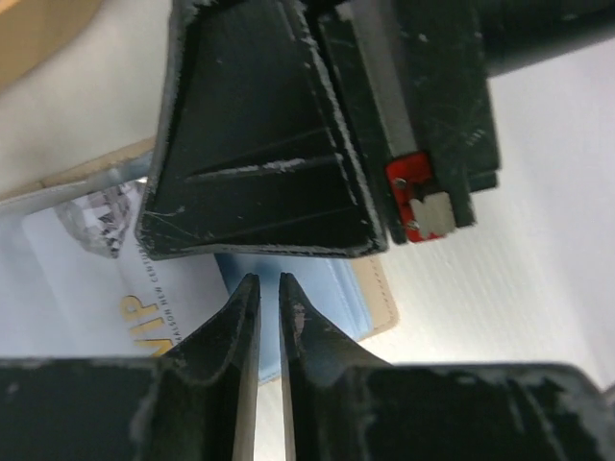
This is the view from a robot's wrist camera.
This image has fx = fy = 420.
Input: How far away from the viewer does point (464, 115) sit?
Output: 6.6 centimetres
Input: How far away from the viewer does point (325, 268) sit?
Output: 16.1 centimetres
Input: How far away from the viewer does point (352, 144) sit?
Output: 7.9 centimetres
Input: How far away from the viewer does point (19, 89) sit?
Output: 12.9 centimetres
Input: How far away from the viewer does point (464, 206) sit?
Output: 7.5 centimetres
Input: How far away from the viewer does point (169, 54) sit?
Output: 8.4 centimetres
